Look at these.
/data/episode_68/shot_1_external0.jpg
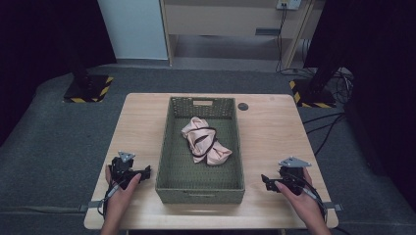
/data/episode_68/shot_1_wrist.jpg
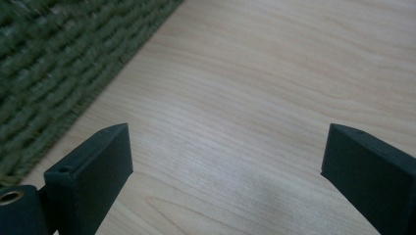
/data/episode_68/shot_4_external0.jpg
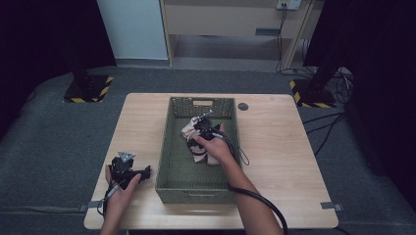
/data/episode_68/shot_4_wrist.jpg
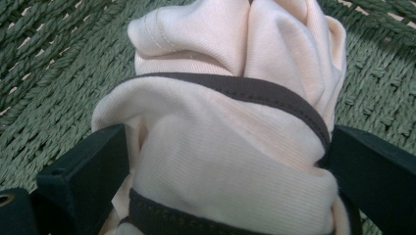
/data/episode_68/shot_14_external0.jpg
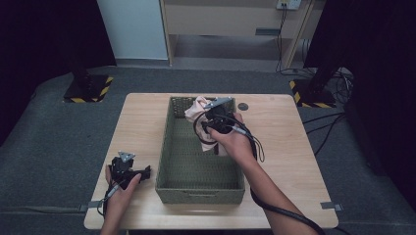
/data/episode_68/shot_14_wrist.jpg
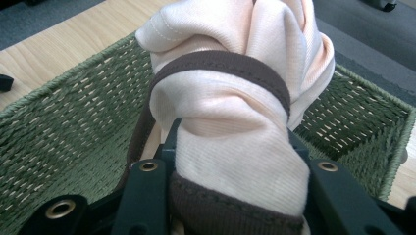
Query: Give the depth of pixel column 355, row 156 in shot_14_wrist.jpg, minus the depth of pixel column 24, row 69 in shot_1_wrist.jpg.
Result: 5.0 inches
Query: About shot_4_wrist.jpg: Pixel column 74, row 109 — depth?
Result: 4.9 inches
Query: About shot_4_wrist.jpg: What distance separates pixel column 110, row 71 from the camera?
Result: 5.2 inches
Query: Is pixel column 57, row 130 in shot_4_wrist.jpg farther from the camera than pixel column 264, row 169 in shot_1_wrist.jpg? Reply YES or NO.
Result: NO
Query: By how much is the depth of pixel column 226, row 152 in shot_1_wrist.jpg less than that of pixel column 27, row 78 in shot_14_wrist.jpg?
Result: 6.4 inches
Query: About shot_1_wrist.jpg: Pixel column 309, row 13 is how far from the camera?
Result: 8.5 inches
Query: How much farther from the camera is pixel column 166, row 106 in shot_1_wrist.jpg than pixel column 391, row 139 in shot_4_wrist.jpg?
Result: 1.9 inches
